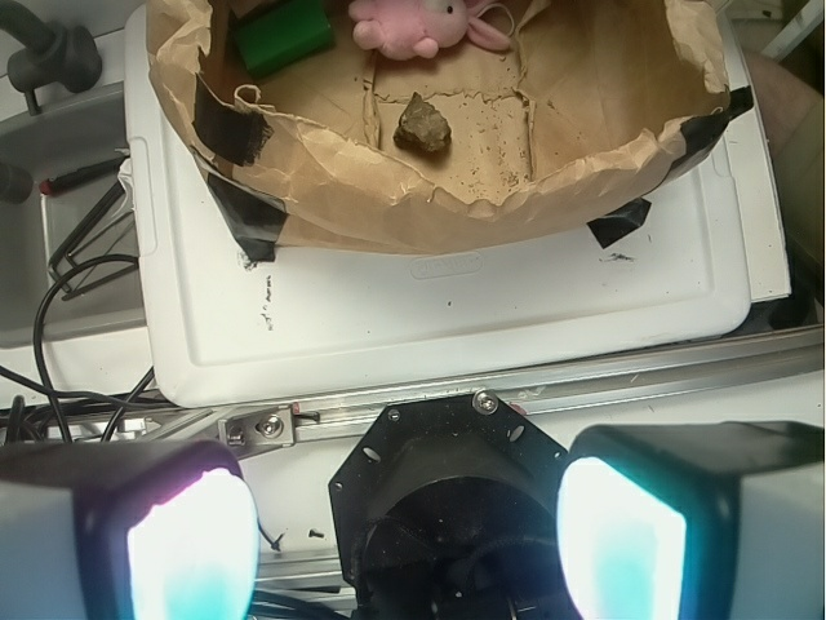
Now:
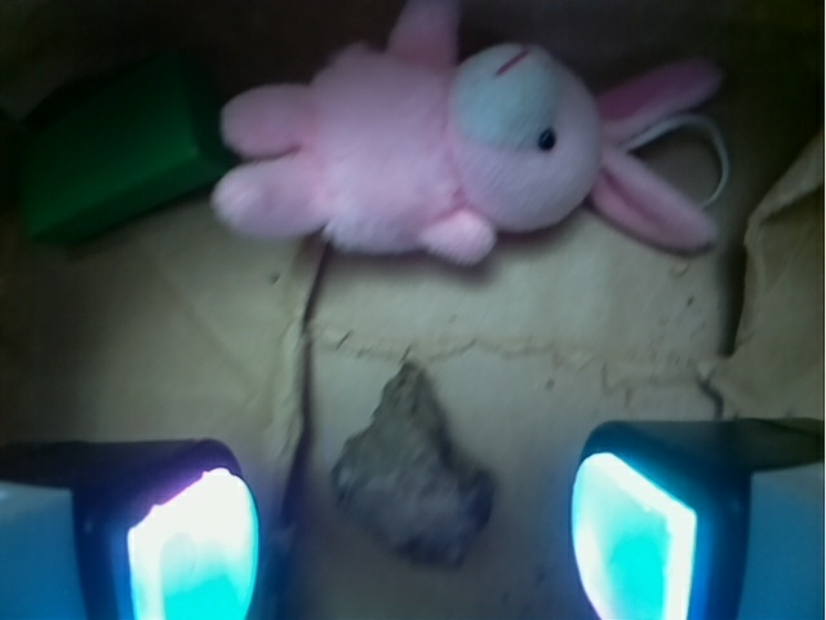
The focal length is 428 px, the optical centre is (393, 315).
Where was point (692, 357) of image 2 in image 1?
[511, 87]
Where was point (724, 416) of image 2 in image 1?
[525, 104]
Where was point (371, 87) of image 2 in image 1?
out of view
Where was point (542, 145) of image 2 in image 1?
[448, 11]
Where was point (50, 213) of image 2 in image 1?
[260, 57]
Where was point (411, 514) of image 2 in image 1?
[428, 122]
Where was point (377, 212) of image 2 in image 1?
[401, 37]
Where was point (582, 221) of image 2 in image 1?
[466, 45]
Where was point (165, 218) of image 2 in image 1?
[303, 61]
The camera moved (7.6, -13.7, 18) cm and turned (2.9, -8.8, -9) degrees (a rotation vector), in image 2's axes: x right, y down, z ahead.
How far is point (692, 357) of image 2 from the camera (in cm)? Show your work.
In image 1: (511, 87)
Lens distortion: too large to triangulate
Depth ≈ 10.1 cm
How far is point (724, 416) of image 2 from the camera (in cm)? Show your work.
In image 1: (525, 104)
Lens distortion: too large to triangulate
Depth ≈ 9.8 cm
